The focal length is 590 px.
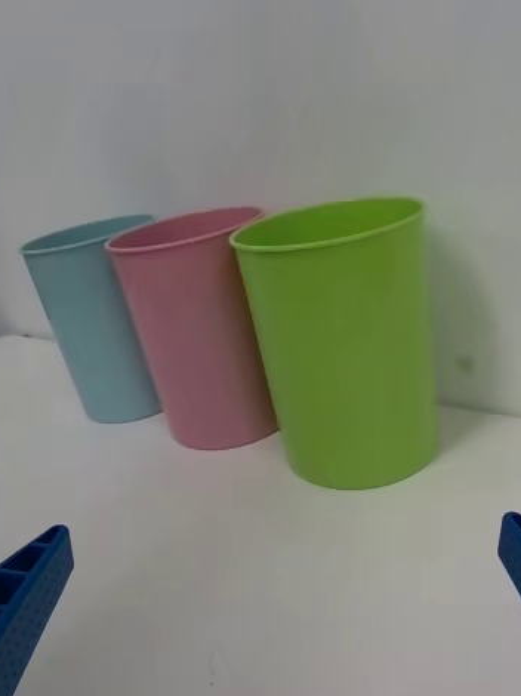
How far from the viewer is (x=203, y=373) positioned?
0.584m

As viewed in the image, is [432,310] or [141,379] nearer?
[432,310]

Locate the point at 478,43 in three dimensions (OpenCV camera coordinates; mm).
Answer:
(172, -239, 456)

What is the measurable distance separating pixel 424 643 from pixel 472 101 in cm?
41.3

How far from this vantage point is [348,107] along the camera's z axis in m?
0.544

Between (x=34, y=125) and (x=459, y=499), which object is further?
(x=34, y=125)

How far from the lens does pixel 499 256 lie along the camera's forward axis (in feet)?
1.678

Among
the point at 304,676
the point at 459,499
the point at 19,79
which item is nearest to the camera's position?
the point at 304,676

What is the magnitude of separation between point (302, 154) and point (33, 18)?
16.95 inches

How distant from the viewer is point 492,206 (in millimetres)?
498

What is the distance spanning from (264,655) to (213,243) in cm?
33.3

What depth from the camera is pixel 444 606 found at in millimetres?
373

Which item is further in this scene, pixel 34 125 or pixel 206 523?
pixel 34 125

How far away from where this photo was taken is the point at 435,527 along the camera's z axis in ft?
1.452

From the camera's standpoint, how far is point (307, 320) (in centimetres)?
45.3

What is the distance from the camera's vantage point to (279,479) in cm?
55.1

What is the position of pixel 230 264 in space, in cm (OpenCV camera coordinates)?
(-2.7, -7.5, 53.5)

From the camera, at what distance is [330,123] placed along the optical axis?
56.2 centimetres

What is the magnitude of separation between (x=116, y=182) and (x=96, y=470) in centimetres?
38.0

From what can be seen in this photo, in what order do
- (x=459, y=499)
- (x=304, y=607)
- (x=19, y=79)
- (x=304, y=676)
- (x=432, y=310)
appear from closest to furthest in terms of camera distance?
1. (x=304, y=676)
2. (x=304, y=607)
3. (x=459, y=499)
4. (x=432, y=310)
5. (x=19, y=79)

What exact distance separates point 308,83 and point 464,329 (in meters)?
0.279

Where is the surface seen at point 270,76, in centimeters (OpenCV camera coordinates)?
(1.0, -26.8, 58.3)

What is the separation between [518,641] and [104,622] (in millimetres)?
288
